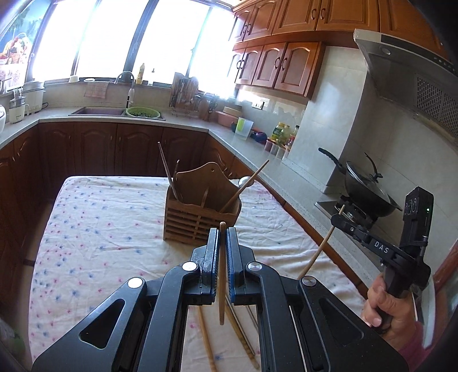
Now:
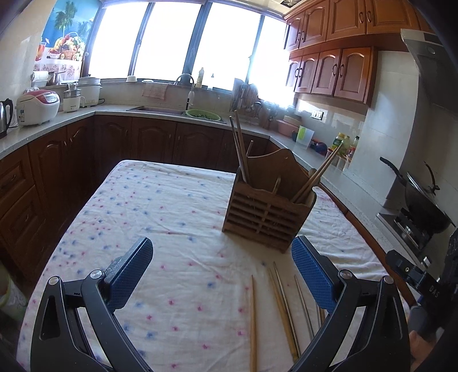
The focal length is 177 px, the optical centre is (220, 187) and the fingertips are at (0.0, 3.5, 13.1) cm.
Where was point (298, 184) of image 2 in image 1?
[225, 194]
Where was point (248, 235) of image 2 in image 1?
[186, 241]
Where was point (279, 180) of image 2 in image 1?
[206, 193]
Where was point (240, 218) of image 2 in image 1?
[177, 228]
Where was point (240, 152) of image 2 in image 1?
[168, 169]
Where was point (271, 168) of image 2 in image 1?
[200, 181]
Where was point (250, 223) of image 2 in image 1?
[186, 232]
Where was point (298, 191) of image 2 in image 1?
[225, 203]
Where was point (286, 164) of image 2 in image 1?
[213, 175]
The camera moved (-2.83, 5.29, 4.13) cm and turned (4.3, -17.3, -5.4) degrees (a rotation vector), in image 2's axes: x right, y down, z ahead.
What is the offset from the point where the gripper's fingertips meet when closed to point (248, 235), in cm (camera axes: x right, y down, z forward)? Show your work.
In image 1: (186, 241)
Lens distortion: small
Corrected for the turn = (186, 241) rotated by (-4.3, 17.3, 5.4) degrees = (234, 254)
Parallax in y = 254 - 235 = 19 px
Pixels from centre = 254 - 187 = 67 px
Depth = (focal length × move down - pixels from centre × move ahead) / parallax = (177 × 5.29 - 67 × 4.13) / 19 = (936.33 - 276.71) / 19 = 659.62 / 19 = 34.7 cm
Right of the camera ≈ 5.7 cm
Down from the camera ≈ 9.6 cm
From the fingertips = (right, down, depth) - fingertips = (5.7, 9.6, 34.7) - (0.0, 3.5, 13.1) = (5.7, 6.1, 21.6) cm
Between the fingers? no
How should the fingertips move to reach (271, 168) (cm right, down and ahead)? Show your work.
In image 1: (200, 181)
Lens distortion: small
Corrected for the turn = (200, 181) rotated by (-4.3, 17.3, 5.4) degrees = (254, 195)
Parallax in y = 195 - 168 = 27 px
Pixels from centre = 195 - 187 = 8 px
Depth = (focal length × move down - pixels from centre × move ahead) / parallax = (177 × 5.29 - 8 × 4.13) / 27 = (936.33 - 33.04) / 27 = 903.29 / 27 = 33.5 cm
Right of the camera ≈ 10.0 cm
Down from the camera ≈ -3.8 cm
From the fingertips = (right, down, depth) - fingertips = (10.0, -3.8, 33.5) - (0.0, 3.5, 13.1) = (10.0, -7.3, 20.4) cm
Between the fingers? no
